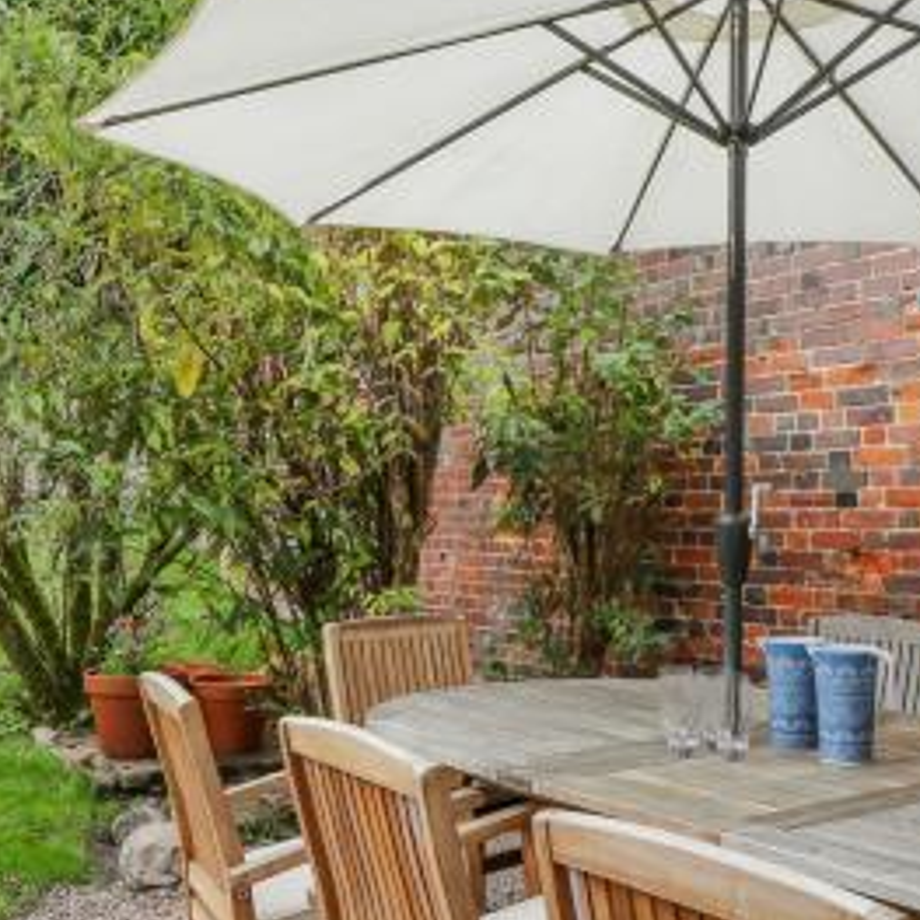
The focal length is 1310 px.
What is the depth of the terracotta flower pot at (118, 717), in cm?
514.5
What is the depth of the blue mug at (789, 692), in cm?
267.0
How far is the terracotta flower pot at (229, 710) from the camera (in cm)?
520.3
